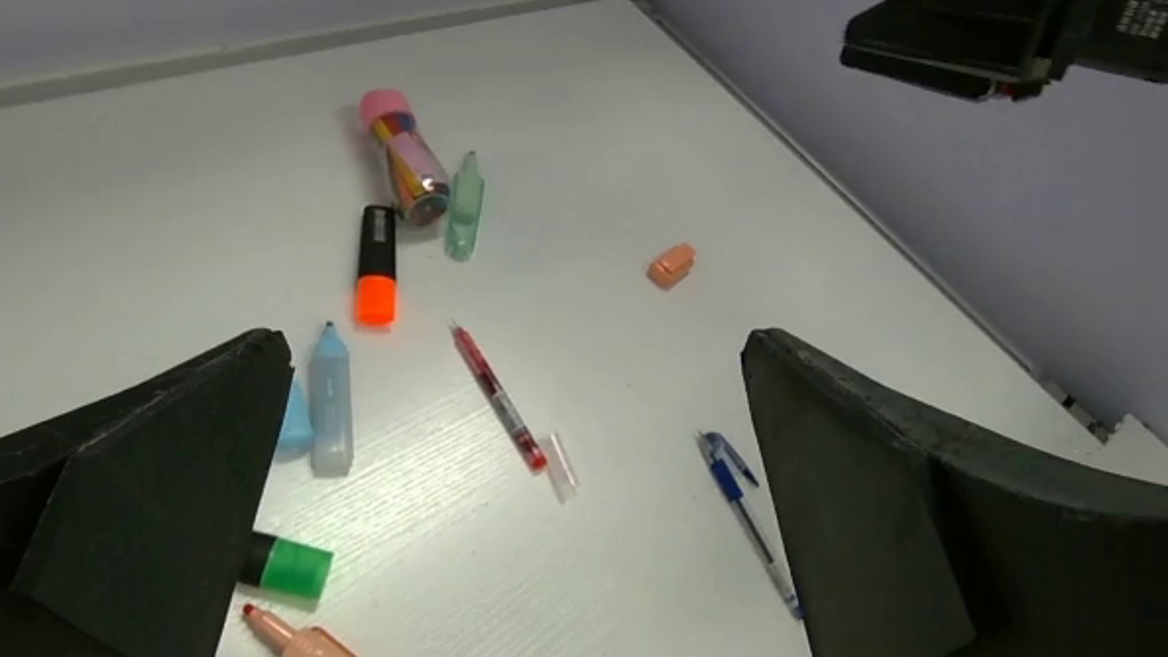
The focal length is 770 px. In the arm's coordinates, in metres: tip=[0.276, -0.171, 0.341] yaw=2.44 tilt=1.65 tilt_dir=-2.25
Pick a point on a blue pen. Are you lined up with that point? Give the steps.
Blue pen: pixel (716, 445)
Going straight down, the gripper lands: below the picture
Error right in the picture ≈ 0.237 m
Error up in the picture ≈ 0.191 m
Picture right, in the arm's axes = (cos(yaw), sin(yaw)) = (cos(2.44), sin(2.44)) = (-0.764, 0.645)
Picture up, in the arm's axes = (-sin(yaw), cos(yaw)) = (-0.645, -0.764)
Move = error right × picture right + error up × picture up = 0.237 × (-0.764, 0.645) + 0.191 × (-0.645, -0.764) = (-0.304, 0.007) m
Goal = tip + move = (0.276, -0.171) + (-0.304, 0.007) = (-0.028, -0.164) m
Length of the move = √((-0.304)² + 0.007²) = 0.304 m
Lined up (within 0.02 m)? 0.304 ≥ 0.02, so no
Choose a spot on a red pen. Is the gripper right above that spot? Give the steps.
Red pen: pixel (474, 360)
Going straight down, the gripper lands: below the picture
Error right in the picture ≈ 0.055 m
Error up in the picture ≈ 0.225 m
Picture right, in the arm's axes = (cos(yaw), sin(yaw)) = (cos(2.44), sin(2.44)) = (-0.764, 0.645)
Picture up, in the arm's axes = (-sin(yaw), cos(yaw)) = (-0.645, -0.764)
Move = error right × picture right + error up × picture up = 0.055 × (-0.764, 0.645) + 0.225 × (-0.645, -0.764) = (-0.187, -0.136) m
Goal = tip + move = (0.276, -0.171) + (-0.187, -0.136) = (0.089, -0.307) m
Length of the move = √((-0.187)² + (-0.136)²) = 0.231 m
Lined up (within 0.02 m)? 0.231 ≥ 0.02, so no
